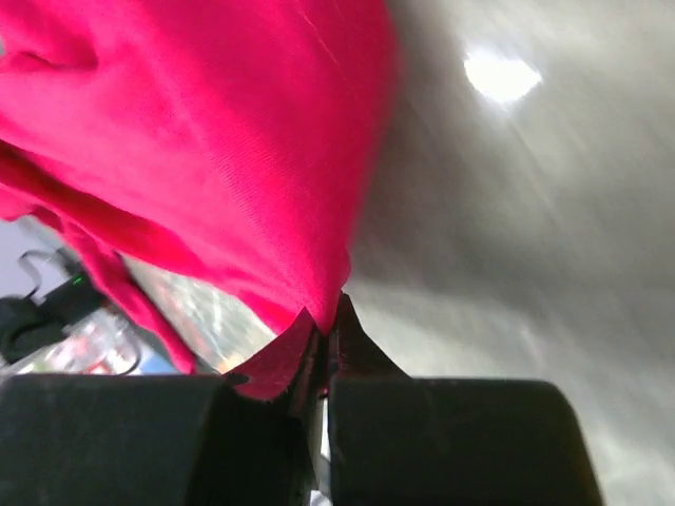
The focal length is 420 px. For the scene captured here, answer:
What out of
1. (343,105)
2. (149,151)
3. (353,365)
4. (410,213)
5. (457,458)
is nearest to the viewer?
(457,458)

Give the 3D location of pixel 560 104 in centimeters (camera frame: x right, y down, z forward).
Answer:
(4.6, -3.2, 8.9)

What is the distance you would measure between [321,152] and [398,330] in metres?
0.093

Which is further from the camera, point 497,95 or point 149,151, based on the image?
point 149,151

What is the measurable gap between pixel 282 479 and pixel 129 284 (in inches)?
18.33

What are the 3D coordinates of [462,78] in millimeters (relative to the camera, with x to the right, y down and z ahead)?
(28, -41, 99)

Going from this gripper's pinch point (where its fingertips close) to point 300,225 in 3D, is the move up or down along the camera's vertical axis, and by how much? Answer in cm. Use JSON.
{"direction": "up", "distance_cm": 2.6}

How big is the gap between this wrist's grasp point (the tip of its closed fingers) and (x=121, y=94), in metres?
0.125

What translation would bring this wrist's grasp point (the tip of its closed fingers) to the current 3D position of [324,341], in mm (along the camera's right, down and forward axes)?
(0, 4, -45)

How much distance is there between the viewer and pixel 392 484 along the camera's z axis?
0.029m

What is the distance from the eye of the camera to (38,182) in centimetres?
29.4

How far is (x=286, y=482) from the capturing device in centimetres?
6.4

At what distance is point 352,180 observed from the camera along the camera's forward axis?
0.124m

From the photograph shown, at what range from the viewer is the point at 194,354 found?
48.7cm

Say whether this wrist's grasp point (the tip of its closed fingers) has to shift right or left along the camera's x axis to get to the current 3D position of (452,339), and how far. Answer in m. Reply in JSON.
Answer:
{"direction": "right", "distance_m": 0.047}

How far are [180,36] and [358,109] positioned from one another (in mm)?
60

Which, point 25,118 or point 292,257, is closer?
point 292,257

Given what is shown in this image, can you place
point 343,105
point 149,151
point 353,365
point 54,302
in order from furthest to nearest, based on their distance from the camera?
1. point 54,302
2. point 149,151
3. point 343,105
4. point 353,365

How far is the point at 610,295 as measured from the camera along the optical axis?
0.353 ft

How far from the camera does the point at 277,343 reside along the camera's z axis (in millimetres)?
98

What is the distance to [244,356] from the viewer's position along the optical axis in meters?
0.359

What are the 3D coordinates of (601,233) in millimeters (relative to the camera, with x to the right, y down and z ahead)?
(62, -4, 99)

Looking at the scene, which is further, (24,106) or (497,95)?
(24,106)

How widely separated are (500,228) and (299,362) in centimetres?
6.9

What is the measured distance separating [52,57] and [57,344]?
0.543 meters

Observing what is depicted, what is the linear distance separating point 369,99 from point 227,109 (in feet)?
0.139

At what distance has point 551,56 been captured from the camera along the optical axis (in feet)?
0.278
